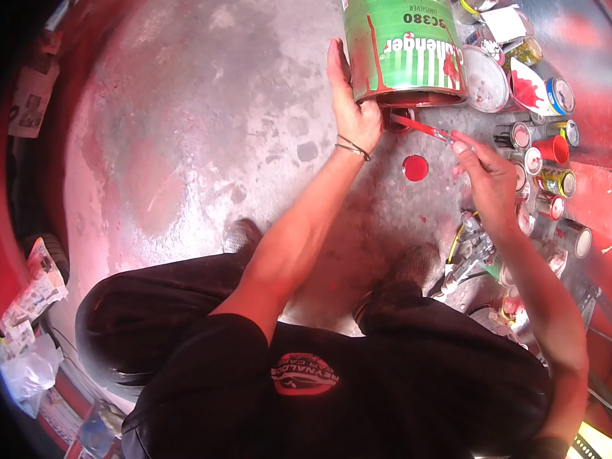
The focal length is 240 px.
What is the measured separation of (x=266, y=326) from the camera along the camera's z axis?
0.862 ft

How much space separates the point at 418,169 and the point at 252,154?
0.38 meters

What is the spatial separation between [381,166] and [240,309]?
16.06 inches

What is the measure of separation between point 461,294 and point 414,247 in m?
0.23

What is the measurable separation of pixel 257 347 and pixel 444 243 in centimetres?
49.5

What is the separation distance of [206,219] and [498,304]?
0.92 metres

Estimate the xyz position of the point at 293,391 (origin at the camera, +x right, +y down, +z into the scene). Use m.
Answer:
(-0.019, 0.167, 0.203)

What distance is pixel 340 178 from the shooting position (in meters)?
0.32

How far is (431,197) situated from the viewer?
48.4 centimetres

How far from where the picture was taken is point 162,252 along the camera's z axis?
64.0 cm

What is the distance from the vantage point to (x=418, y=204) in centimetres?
49.4

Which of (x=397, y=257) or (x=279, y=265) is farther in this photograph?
(x=397, y=257)

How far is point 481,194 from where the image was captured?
0.775 ft

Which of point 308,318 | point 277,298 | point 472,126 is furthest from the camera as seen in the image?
point 308,318

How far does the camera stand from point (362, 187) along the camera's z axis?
0.51 metres

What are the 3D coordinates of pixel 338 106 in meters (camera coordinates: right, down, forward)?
(0.040, -0.174, 0.297)

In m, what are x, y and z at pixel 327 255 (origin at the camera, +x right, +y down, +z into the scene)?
(0.051, 0.063, 0.568)

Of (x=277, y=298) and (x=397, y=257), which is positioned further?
(x=397, y=257)

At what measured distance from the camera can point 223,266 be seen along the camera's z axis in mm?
445

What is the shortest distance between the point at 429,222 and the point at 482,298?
33.6 cm

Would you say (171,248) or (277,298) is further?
(171,248)

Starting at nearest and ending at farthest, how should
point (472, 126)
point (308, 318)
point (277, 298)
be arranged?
1. point (277, 298)
2. point (472, 126)
3. point (308, 318)

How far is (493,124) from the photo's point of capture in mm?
408
